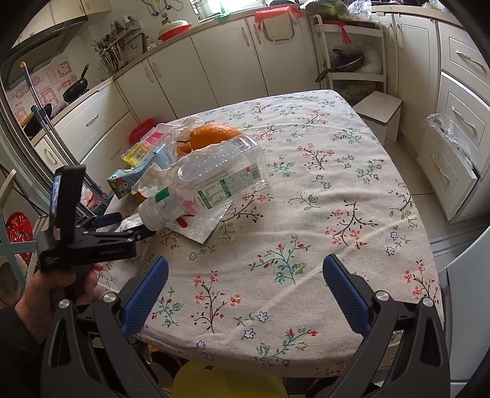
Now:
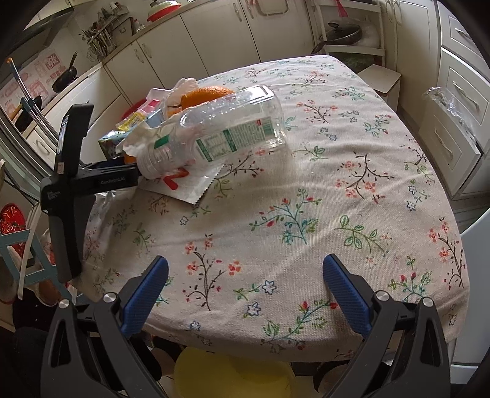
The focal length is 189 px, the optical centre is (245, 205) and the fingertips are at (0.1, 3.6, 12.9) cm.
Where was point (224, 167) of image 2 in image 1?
[228, 210]
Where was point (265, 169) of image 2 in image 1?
[264, 215]
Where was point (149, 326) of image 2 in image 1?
[159, 343]
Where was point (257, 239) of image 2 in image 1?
[255, 278]
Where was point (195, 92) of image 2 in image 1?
[203, 130]
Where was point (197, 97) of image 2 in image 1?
[206, 136]
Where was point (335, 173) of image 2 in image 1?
[325, 221]
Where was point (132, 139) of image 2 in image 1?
[145, 180]
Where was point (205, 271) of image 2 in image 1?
[210, 301]
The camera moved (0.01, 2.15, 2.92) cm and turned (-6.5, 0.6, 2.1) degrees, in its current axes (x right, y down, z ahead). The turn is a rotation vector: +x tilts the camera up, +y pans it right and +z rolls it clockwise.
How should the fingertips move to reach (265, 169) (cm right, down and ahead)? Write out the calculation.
Match in image 1: (264, 215)
Lens distortion: small
With the camera's turn undone = (264, 215) rotated by (6.5, -0.6, -2.1) degrees = (262, 193)
Disparity in y = 193 - 169 = 24 px
Pixels from centre = 193 - 205 = -12 px
Depth = (focal length * move down - pixels from centre * move ahead) / disparity = (189 * 2.15 - (-12) * 2.92) / 24 = (406.35 - (-35.04)) / 24 = 441.39 / 24 = 18.4 cm
Right of the camera = (x - centre x) * depth / focal length = (265 - 245) * 18.4 / 189 = 1.9 cm
Down from the camera = (y - centre y) * depth / focal length = (169 - 205) * 18.4 / 189 = -3.5 cm
Offset = (right, down, depth) - fingertips = (1.9, -3.5, 18.4) - (0.1, 3.6, 12.9) = (1.8, -7.1, 5.5) cm
Is that point where the fingertips would close? no
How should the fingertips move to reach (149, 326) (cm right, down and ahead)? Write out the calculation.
Match in image 1: (159, 343)
Lens distortion: noticeable, but triangulation still works here
With the camera's turn undone = (159, 343) rotated by (6.5, -0.6, -2.1) degrees = (167, 316)
Disparity in x = 167 - 149 = 18 px
Pixels from centre = 167 - 245 = -78 px
Depth = (focal length * move right - pixels from centre * move ahead) / disparity = (189 * 0.01 - (-78) * 2.92) / 18 = (1.89 - (-227.76)) / 18 = 229.65 / 18 = 12.8 cm
Right of the camera: about -8.6 cm
Down from the camera: about 11.0 cm
Offset = (right, down, depth) - fingertips = (-8.6, 11.0, 12.8) - (0.1, 3.6, 12.9) = (-8.7, 7.4, -0.1) cm
Is that point where the fingertips would close? no
